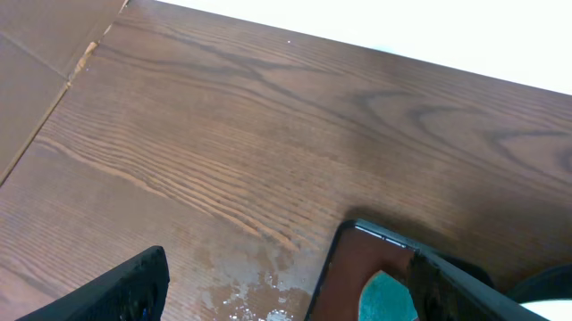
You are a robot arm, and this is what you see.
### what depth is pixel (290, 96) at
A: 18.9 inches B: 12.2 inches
A

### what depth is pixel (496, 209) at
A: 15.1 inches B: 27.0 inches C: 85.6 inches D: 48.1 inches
A

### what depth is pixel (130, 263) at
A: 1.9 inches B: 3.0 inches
B

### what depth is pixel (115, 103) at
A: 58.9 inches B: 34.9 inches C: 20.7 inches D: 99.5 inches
C

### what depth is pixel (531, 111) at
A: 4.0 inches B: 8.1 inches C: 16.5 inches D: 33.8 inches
C

